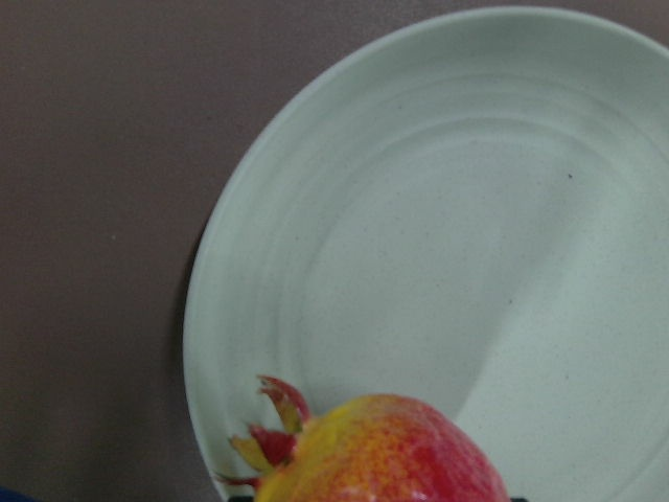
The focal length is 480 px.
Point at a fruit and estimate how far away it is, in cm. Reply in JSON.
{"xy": [382, 447], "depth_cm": 14.0}
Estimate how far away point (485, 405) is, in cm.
19.9
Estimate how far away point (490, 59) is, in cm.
16.9
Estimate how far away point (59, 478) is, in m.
0.190
